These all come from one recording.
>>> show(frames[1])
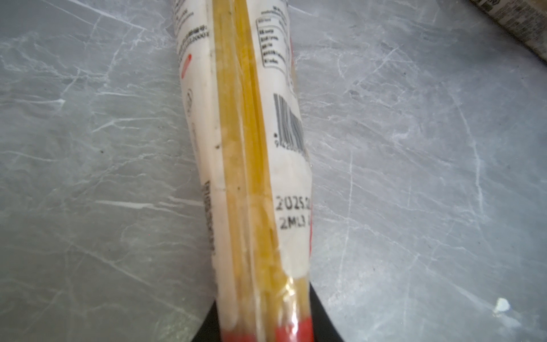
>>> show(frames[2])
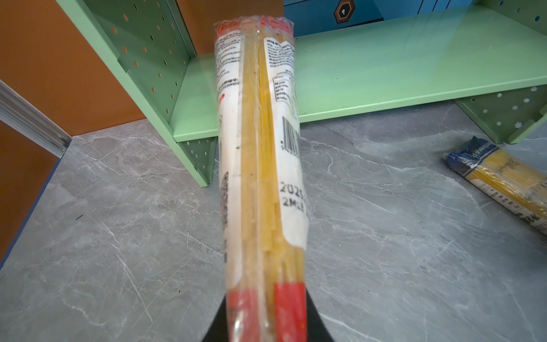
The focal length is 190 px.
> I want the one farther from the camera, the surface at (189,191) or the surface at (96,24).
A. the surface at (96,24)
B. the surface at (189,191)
B. the surface at (189,191)
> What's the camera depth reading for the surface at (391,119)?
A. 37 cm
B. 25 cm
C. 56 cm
A. 37 cm
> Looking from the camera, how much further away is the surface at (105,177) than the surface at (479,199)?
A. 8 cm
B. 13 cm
B. 13 cm
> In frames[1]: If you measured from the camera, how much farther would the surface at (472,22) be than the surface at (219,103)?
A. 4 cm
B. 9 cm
B. 9 cm
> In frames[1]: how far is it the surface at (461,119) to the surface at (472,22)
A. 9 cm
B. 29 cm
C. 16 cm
A. 9 cm
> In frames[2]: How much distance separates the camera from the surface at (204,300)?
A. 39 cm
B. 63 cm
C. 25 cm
C. 25 cm
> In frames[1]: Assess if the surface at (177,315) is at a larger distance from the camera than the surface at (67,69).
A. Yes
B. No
B. No
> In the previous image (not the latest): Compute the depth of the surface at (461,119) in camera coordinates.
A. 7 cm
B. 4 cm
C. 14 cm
C. 14 cm
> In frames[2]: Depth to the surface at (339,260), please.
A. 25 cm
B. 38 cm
A. 25 cm
